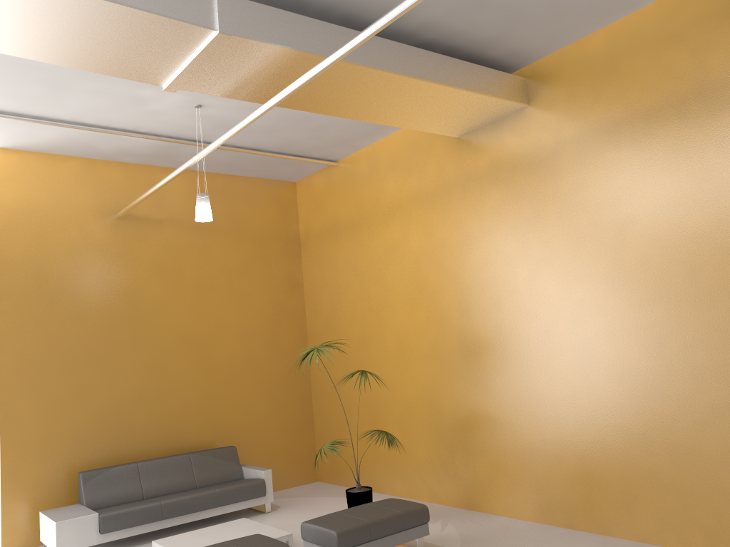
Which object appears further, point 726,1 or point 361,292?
point 361,292

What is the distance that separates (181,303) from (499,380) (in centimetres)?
427

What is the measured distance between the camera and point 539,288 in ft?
20.3

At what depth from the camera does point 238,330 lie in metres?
8.79

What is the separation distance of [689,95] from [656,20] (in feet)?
2.42

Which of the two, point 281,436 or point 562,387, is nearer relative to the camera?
point 562,387

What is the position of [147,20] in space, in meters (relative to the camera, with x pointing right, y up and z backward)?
(-1.39, 1.62, -4.05)

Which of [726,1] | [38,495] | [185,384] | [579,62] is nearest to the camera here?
[726,1]

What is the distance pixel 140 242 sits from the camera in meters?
8.13

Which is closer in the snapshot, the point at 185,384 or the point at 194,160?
the point at 194,160

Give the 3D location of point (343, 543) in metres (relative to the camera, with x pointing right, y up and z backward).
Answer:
(-0.17, -2.15, -5.02)

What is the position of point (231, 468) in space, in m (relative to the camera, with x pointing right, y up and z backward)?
(-1.68, -2.45, -7.93)

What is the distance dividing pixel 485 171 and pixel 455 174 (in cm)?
44

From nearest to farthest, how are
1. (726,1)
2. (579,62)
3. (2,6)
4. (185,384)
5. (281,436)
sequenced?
1. (2,6)
2. (726,1)
3. (579,62)
4. (185,384)
5. (281,436)

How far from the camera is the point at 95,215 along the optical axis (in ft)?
25.8

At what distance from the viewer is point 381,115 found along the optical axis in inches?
242

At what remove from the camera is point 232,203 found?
355 inches

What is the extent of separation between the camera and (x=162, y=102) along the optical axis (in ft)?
21.2

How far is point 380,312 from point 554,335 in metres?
2.63

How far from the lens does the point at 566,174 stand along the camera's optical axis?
597 centimetres

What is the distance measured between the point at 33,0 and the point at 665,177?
476 centimetres

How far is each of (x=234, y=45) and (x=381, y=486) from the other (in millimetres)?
5747

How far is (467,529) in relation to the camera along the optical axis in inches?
243
